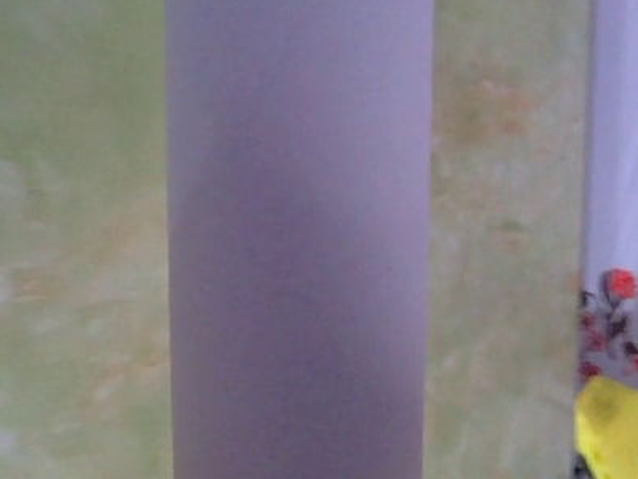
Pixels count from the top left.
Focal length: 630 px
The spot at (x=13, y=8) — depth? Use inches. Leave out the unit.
6.4
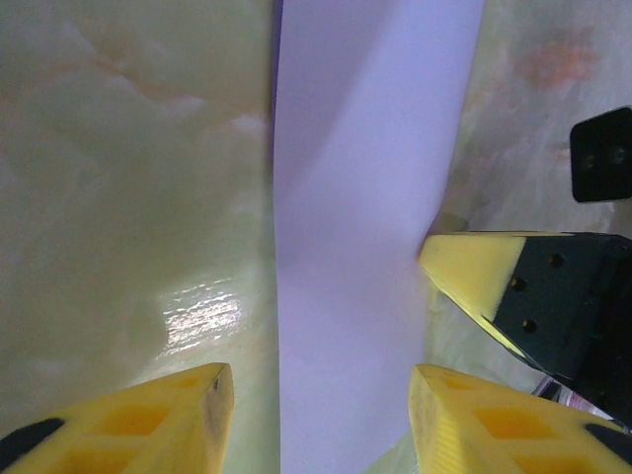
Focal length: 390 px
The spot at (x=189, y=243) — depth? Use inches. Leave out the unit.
3.9
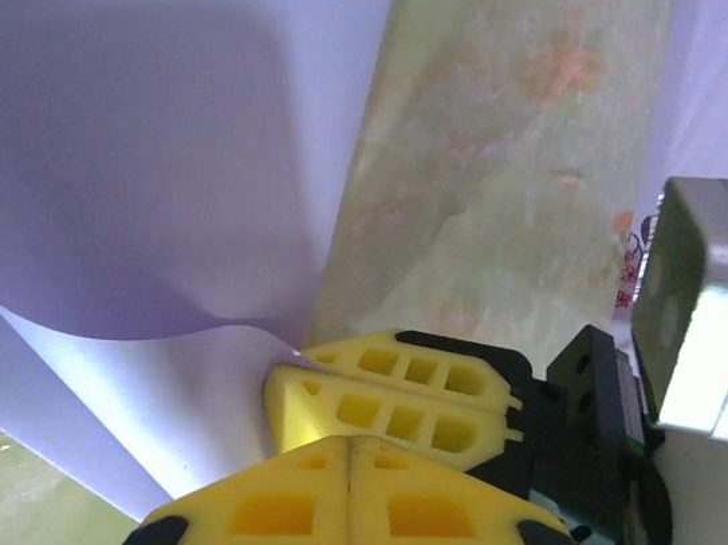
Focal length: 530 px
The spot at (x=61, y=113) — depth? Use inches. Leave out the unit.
3.6
